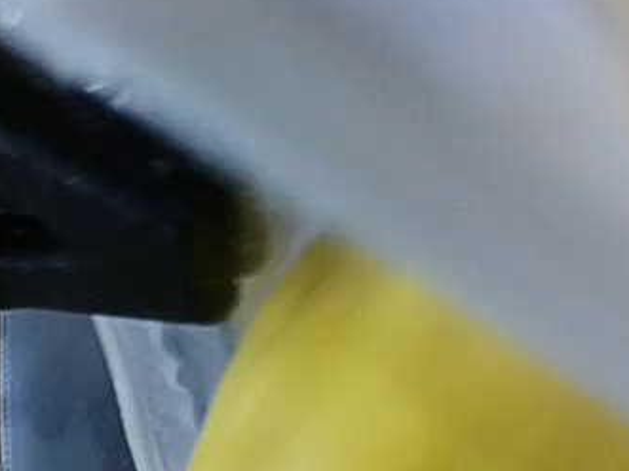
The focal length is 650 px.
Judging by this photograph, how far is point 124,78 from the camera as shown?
5.3 cm

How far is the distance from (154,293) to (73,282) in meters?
0.012

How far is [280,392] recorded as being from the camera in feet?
0.206

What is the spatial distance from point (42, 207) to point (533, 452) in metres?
0.050

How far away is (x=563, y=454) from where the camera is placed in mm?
58

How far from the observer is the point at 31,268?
0.067 meters

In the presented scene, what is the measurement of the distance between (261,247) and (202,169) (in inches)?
0.40

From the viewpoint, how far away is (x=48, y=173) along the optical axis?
49mm

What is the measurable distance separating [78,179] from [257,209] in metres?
0.015

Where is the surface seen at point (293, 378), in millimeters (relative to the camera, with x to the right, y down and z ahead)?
(-2, 14, 62)

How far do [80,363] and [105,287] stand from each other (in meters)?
0.570

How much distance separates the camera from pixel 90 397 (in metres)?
0.552

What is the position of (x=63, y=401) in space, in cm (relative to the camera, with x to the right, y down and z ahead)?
(-24.7, 16.1, 59.4)

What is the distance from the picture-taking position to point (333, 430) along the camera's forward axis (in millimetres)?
60

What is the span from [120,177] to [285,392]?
0.027 meters

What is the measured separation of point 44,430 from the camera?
24.55 inches

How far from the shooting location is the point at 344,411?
0.196 feet

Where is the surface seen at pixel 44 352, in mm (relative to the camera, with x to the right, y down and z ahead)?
(-293, 124, 657)
